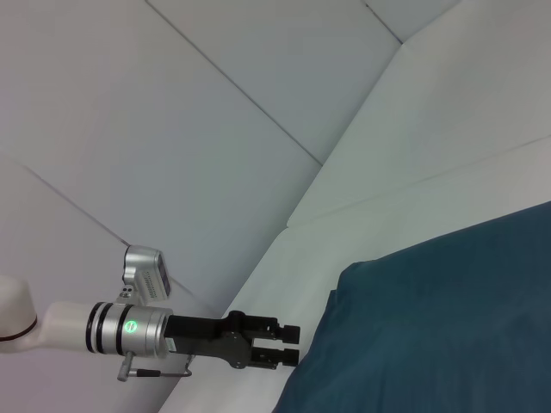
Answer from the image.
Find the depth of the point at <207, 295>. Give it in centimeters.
103.1 cm
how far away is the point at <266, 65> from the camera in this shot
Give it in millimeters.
1150 mm
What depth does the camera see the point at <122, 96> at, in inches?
40.4 in
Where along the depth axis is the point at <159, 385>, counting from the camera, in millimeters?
964 mm
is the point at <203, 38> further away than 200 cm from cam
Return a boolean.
false
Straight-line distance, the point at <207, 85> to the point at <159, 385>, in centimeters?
60.1 cm
